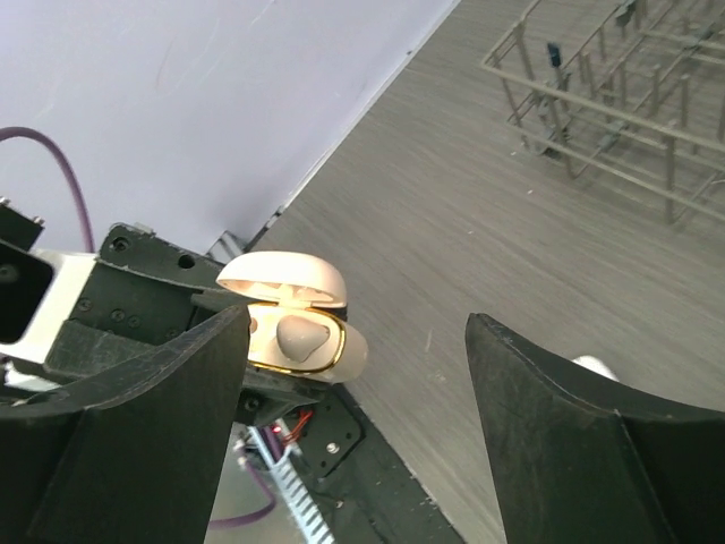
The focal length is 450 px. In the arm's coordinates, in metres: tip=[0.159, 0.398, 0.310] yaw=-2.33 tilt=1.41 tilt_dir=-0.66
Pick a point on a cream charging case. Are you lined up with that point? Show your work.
Cream charging case: at (298, 339)
Where the gripper would land if lowered straight down: (355, 324)
Gap right in the image ≈ -0.015 m
Gap up in the image ≈ -0.006 m
Image right, in the arm's axes = (cos(yaw), sin(yaw)) = (cos(-2.33), sin(-2.33)) = (-0.688, -0.725)
Image up, in the arm's axes = (-sin(yaw), cos(yaw)) = (0.725, -0.688)
Move = gap right × image right + gap up × image up = -0.015 × (-0.688, -0.725) + (-0.006) × (0.725, -0.688) = (0.006, 0.015) m
New position = tip + move = (0.159, 0.398) + (0.006, 0.015) = (0.165, 0.413) m
Distance to move = √(0.006² + 0.015²) = 0.016 m
Lined up (within 0.02 m)? 0.016 < 0.02, so yes
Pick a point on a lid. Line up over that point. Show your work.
Lid: at (288, 278)
Where the gripper would land if lowered straight down: (355, 324)
Gap right in the image ≈ -0.013 m
Gap up in the image ≈ 0.011 m
Image right, in the arm's axes = (cos(yaw), sin(yaw)) = (cos(-2.33), sin(-2.33)) = (-0.688, -0.725)
Image up, in the arm's axes = (-sin(yaw), cos(yaw)) = (0.725, -0.688)
Move = gap right × image right + gap up × image up = -0.013 × (-0.688, -0.725) + 0.011 × (0.725, -0.688) = (0.017, 0.002) m
New position = tip + move = (0.159, 0.398) + (0.017, 0.002) = (0.176, 0.400) m
Distance to move = √(0.017² + 0.002²) = 0.017 m
Lined up before the move (within 0.02 m)? 0.017 < 0.02, so yes
